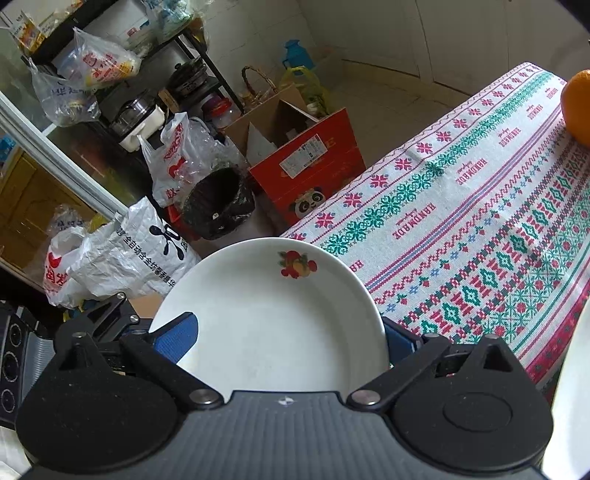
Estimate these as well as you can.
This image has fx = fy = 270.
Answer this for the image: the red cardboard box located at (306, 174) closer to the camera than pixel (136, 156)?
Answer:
Yes
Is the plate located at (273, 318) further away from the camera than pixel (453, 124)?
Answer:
No
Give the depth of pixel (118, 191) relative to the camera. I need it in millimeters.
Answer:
1034 millimeters
